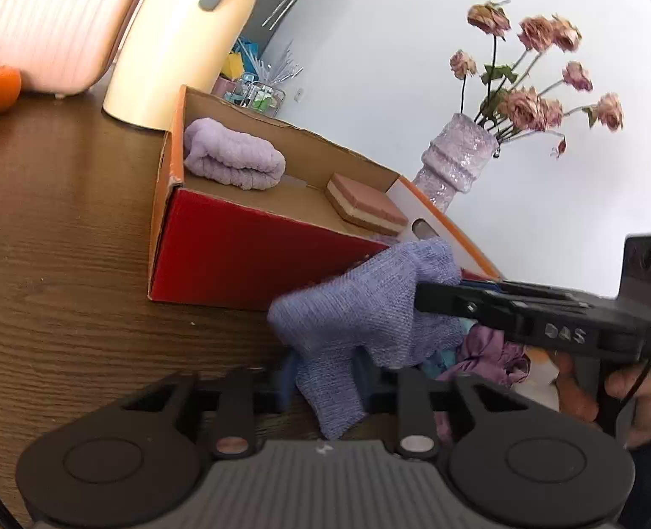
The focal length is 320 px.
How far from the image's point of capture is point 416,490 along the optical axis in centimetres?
4.3

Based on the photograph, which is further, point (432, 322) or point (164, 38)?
point (164, 38)

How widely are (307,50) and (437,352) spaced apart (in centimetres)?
212.8

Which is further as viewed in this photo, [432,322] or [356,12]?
[356,12]

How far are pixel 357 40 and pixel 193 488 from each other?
70.87 inches

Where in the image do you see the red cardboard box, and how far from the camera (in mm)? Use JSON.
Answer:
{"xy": [252, 250], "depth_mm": 156}

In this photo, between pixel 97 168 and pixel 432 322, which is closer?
pixel 432 322

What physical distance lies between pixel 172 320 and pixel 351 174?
325 millimetres

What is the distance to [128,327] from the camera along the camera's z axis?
0.133 meters

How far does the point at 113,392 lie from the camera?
10.5 cm

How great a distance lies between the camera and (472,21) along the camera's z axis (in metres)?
0.341

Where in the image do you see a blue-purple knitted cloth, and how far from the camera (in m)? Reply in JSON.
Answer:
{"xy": [362, 305], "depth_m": 0.143}

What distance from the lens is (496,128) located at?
1.845ft

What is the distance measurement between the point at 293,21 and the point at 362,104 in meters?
1.556

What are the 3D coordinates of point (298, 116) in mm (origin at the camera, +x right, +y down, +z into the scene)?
(-155, -843, 1662)

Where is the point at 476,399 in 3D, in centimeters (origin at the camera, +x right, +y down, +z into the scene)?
(4.0, 3.6, 7.1)

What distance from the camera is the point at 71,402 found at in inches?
3.52

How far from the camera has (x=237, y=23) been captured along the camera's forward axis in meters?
0.280

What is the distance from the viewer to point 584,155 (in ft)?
1.809
